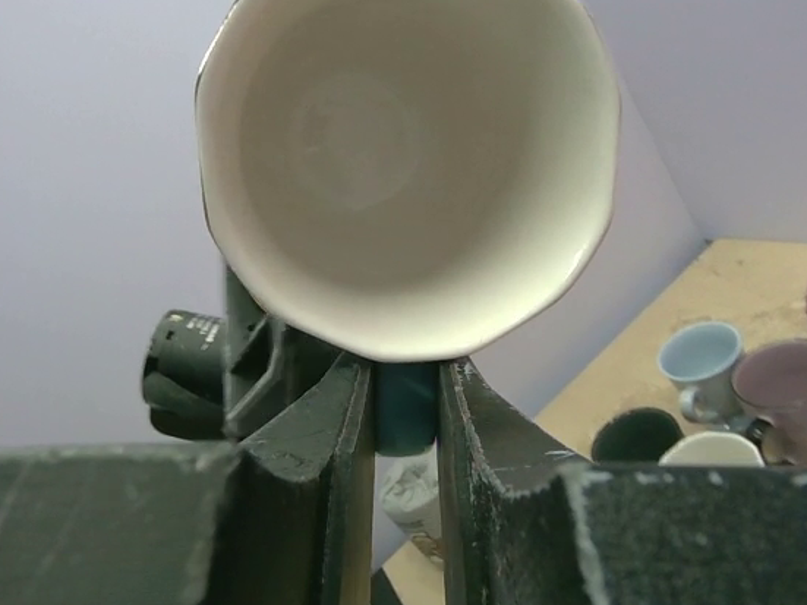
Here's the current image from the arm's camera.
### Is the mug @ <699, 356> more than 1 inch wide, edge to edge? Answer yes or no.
yes

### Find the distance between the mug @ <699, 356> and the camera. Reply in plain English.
Looking through the camera, the mug @ <699, 356> is about 600 millimetres away.

